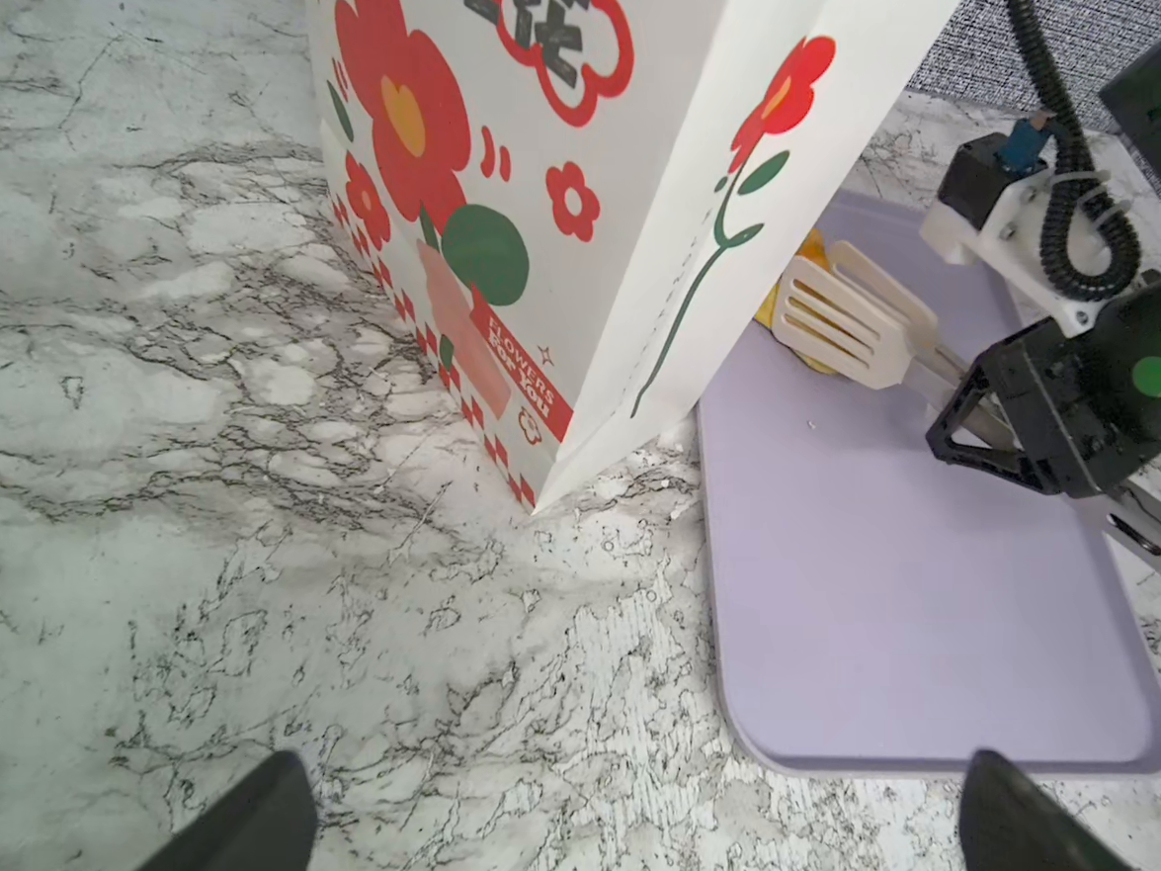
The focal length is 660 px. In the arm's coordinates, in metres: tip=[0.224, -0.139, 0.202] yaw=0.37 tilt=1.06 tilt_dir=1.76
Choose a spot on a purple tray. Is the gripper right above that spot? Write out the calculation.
Purple tray: pixel (921, 603)
Spot straight below the gripper: (469, 841)
Offset right in the image ≈ 0.230 m
Offset up in the image ≈ 0.104 m
Image right, in the arm's axes = (cos(yaw), sin(yaw)) = (cos(0.37), sin(0.37)) = (0.932, 0.362)
Image up, in the arm's axes = (-sin(yaw), cos(yaw)) = (-0.362, 0.932)
Move = offset right × image right + offset up × image up = 0.230 × (0.932, 0.362) + 0.104 × (-0.362, 0.932) = (0.177, 0.180) m
New position = tip + move = (0.224, -0.139) + (0.177, 0.180) = (0.401, 0.041) m
Distance to move = √(0.177² + 0.180²) = 0.252 m
Lined up (within 0.02 m)? 0.252 ≥ 0.02, so no
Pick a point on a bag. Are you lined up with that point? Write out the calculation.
Bag: pixel (631, 6)
Spot straight below the gripper: (469, 841)
Offset right in the image ≈ -0.007 m, after correcting for the viewing angle (in raw pixels, the point is right of the landing spot)
Offset up in the image ≈ 0.143 m
Image right, in the arm's axes = (cos(yaw), sin(yaw)) = (cos(0.37), sin(0.37)) = (0.932, 0.362)
Image up, in the arm's axes = (-sin(yaw), cos(yaw)) = (-0.362, 0.932)
Move = offset right × image right + offset up × image up = -0.007 × (0.932, 0.362) + 0.143 × (-0.362, 0.932) = (-0.058, 0.131) m
New position = tip + move = (0.224, -0.139) + (-0.058, 0.131) = (0.166, -0.008) m
Distance to move = √((-0.058)² + 0.131²) = 0.143 m
Lined up (within 0.02 m)? 0.143 ≥ 0.02, so no
